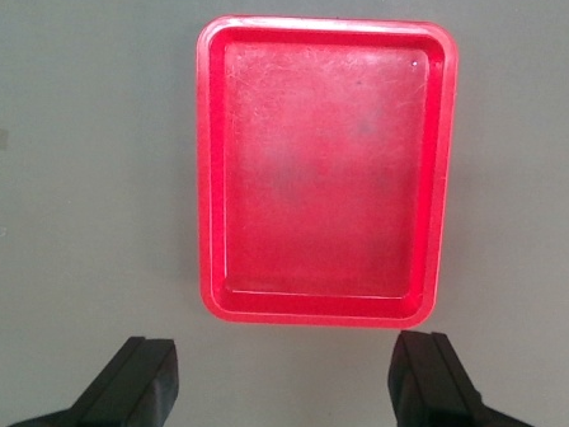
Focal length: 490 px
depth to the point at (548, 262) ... 22 in
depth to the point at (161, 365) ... 7 in
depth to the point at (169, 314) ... 24 in
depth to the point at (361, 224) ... 22 in
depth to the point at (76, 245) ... 24 in
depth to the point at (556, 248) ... 22 in
